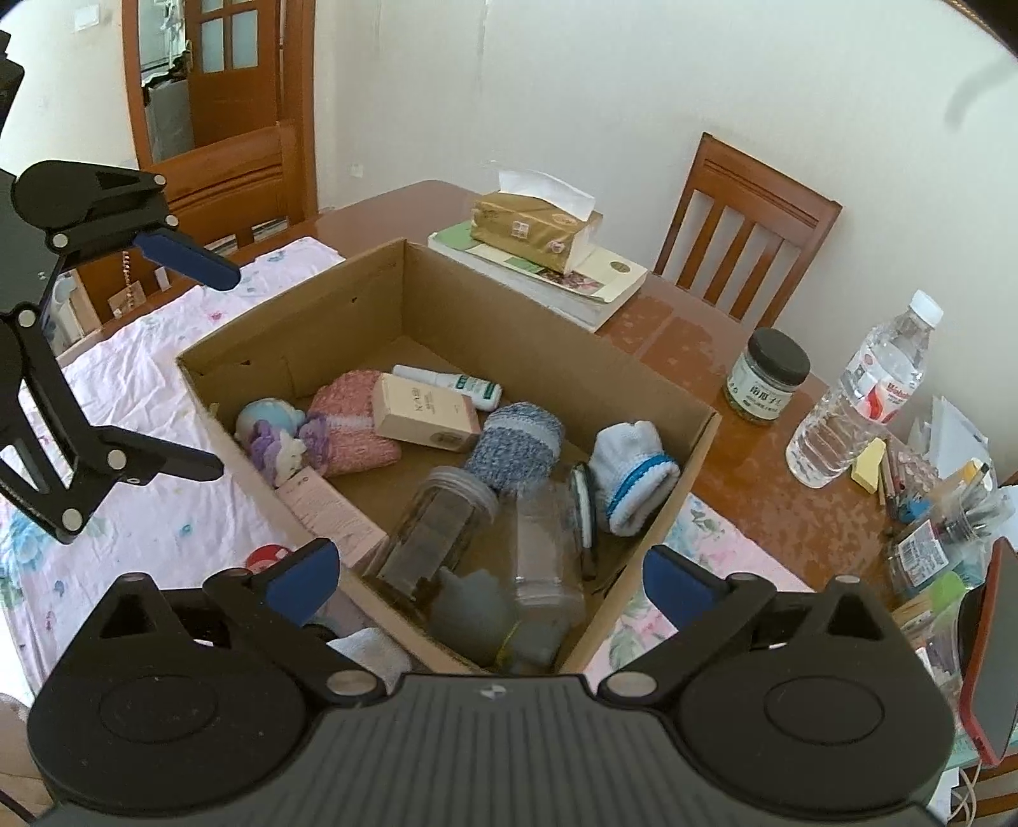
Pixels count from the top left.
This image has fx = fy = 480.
Operator: How far should the jaws open to grab the small carton at pixel x=411, y=411?
Robot: about 4.6 centimetres
Operator: What would a ruler say the small carton at pixel x=411, y=411 is, lengthwise?
Robot: about 8.2 centimetres
Operator: Tell which is farther away: the box at pixel x=528, y=228 or the small carton at pixel x=411, y=411.
Robot: the box
Operator: need distance the box at pixel x=528, y=228 to the small carton at pixel x=411, y=411
Robot: about 29.3 centimetres
